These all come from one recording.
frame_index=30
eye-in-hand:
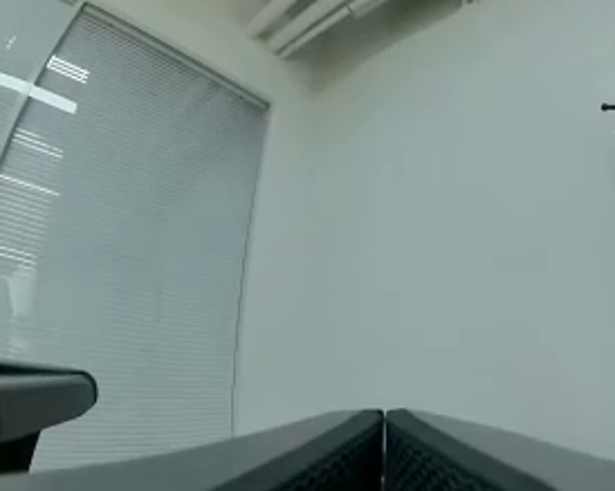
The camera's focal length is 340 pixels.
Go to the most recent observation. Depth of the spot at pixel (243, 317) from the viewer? The distance between the lens and the spot at pixel (243, 317) is 1.58 m.
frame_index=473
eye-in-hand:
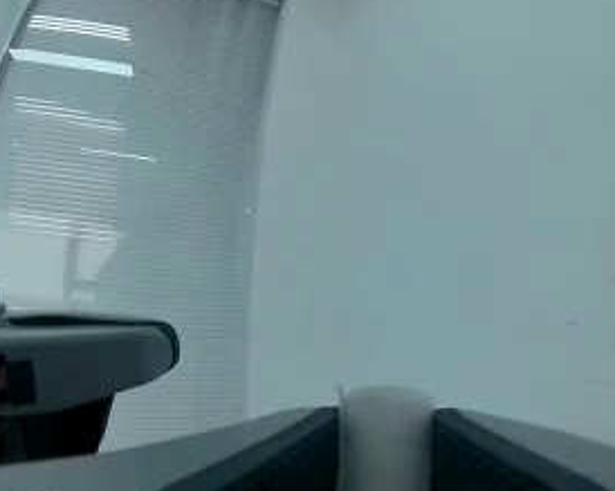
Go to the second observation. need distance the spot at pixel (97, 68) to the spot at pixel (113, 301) The spot at pixel (97, 68) and the spot at pixel (113, 301) are 0.91 m apart.
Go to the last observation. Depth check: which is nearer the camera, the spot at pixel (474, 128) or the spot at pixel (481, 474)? In the comparison between the spot at pixel (474, 128) and the spot at pixel (481, 474), the closer to the camera is the spot at pixel (481, 474).
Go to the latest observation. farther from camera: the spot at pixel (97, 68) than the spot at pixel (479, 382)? Yep
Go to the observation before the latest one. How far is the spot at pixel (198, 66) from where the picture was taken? Relative to the camera, the spot at pixel (198, 66) sits at a depth of 1.65 m.
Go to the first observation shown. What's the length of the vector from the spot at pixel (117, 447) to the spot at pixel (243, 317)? The distance of the spot at pixel (117, 447) from the spot at pixel (243, 317) is about 0.75 m.
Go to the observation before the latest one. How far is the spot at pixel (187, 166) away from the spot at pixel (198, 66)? The vector from the spot at pixel (187, 166) to the spot at pixel (198, 66) has a length of 0.56 m.
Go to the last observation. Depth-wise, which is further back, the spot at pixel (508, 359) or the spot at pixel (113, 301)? In terms of distance to the camera, between the spot at pixel (508, 359) and the spot at pixel (113, 301) the larger belongs to the spot at pixel (113, 301).
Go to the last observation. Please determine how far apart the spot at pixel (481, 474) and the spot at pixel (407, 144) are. The distance separating the spot at pixel (481, 474) and the spot at pixel (407, 144) is roughly 0.87 m.
